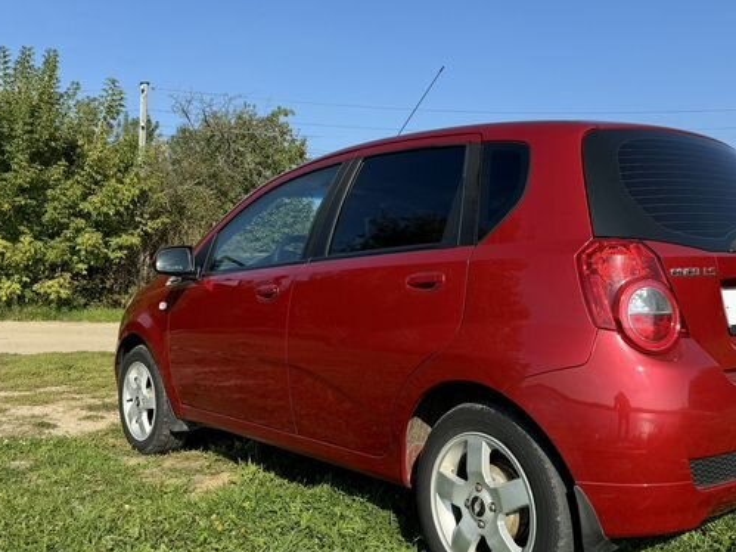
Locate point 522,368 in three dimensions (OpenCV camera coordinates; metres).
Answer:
(0.51, 0.30, 2.58)

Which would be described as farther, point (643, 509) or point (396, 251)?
point (396, 251)

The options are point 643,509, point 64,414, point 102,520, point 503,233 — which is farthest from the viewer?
point 64,414

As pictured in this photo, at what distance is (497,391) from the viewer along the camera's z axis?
2.66m

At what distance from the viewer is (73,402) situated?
6.91 metres

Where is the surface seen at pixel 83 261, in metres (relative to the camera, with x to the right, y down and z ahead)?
(-5.87, -0.29, 16.84)

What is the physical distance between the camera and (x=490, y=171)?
3.02 m

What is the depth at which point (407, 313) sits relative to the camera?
9.98 feet

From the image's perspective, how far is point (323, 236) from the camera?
12.2 ft

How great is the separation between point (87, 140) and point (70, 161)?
570mm

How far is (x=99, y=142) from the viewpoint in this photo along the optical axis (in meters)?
16.9

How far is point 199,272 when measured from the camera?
461cm

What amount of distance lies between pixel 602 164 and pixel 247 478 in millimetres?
2556

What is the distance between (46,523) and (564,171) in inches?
106

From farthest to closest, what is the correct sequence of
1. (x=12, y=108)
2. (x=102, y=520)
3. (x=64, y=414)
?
(x=12, y=108)
(x=64, y=414)
(x=102, y=520)

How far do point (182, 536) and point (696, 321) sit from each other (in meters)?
2.25

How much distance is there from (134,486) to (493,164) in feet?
8.43

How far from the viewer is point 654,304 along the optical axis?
8.01ft

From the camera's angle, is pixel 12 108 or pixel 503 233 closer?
pixel 503 233

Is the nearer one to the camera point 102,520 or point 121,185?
point 102,520

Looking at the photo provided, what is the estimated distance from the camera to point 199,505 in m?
3.77

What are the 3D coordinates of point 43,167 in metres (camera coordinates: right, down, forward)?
(-6.57, -2.20, 16.57)

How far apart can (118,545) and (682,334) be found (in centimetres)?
236
